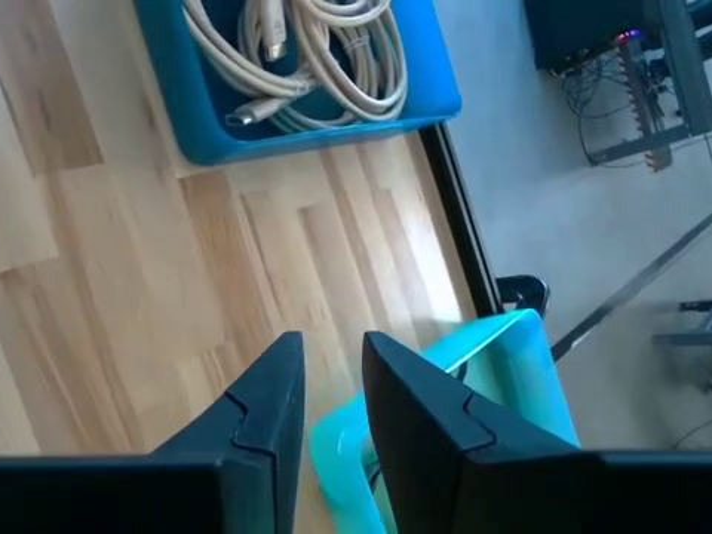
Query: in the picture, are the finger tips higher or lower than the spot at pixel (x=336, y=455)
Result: higher
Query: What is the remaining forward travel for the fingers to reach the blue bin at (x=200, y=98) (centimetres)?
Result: 20.6
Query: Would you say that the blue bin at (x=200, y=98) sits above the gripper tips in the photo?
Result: yes
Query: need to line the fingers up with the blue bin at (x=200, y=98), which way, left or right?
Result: left
